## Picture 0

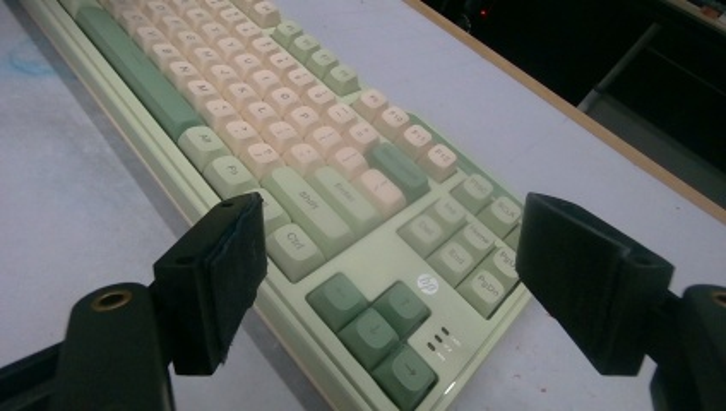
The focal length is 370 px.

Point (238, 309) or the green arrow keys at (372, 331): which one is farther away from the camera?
the green arrow keys at (372, 331)
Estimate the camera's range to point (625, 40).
132.6 cm
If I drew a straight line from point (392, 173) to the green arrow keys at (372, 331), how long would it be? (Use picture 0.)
8.6 cm
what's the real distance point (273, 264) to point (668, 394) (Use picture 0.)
12.7 cm
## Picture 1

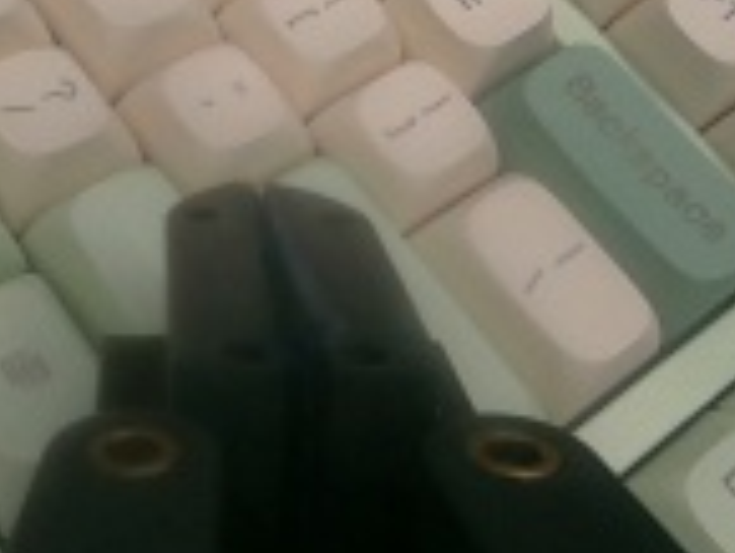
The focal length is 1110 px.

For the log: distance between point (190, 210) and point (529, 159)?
4.7 cm
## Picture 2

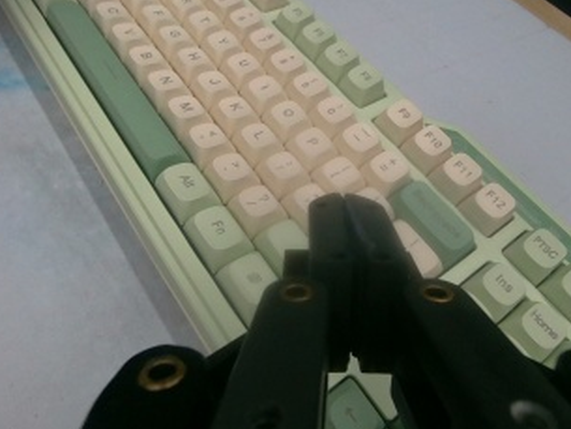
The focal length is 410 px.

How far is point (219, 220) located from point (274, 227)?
2.0 cm
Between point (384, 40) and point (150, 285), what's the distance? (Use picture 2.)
23.6 cm
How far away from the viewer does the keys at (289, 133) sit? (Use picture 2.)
18.0 cm
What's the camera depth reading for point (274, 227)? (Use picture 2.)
15.0 cm
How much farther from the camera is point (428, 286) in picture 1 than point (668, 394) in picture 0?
6.5 cm
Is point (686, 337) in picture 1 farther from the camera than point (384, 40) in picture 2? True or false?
false
